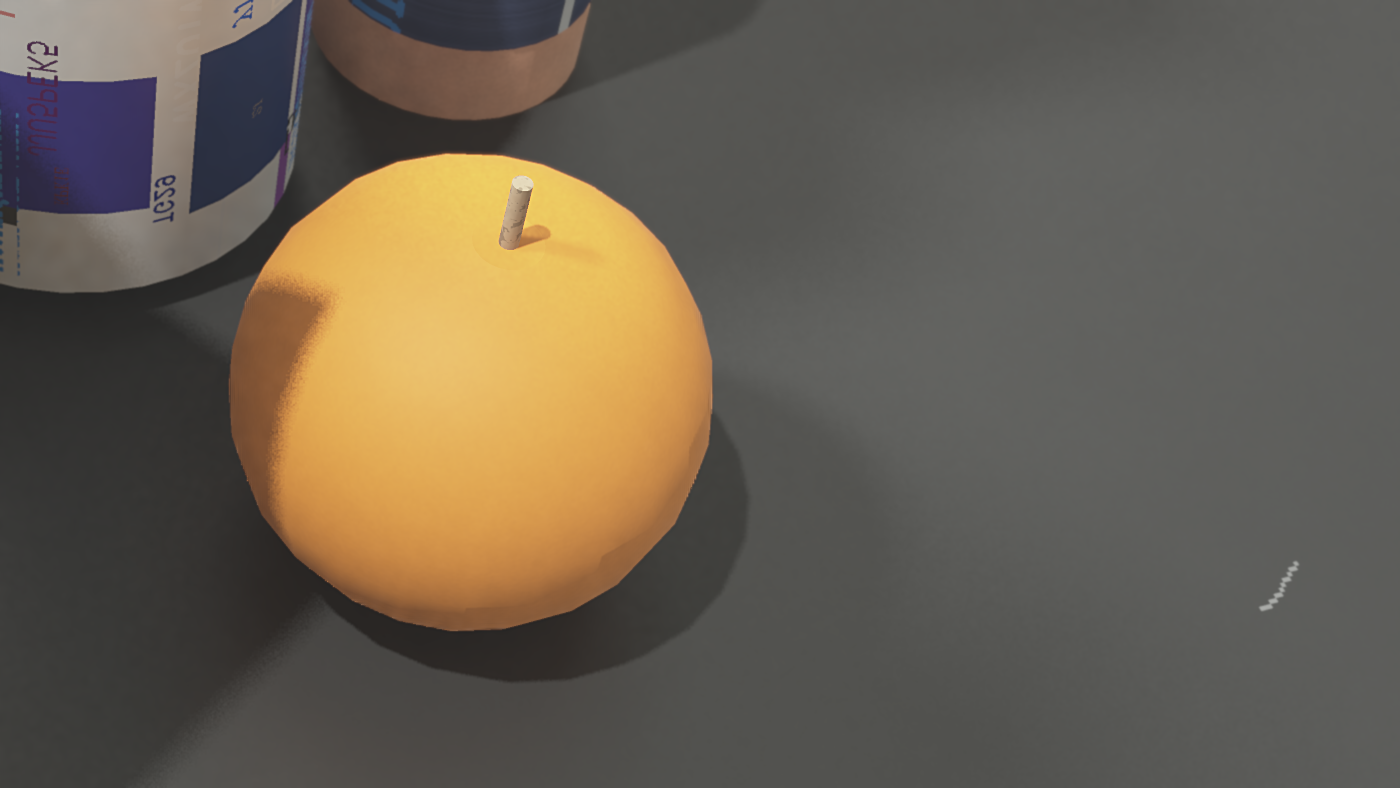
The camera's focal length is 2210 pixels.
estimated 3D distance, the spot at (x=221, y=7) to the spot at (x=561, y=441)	74 mm
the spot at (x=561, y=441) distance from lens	258 mm
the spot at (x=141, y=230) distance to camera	303 mm
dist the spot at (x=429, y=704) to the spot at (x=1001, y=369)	112 mm
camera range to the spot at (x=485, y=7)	338 mm
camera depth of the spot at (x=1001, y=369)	348 mm
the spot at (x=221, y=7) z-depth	280 mm
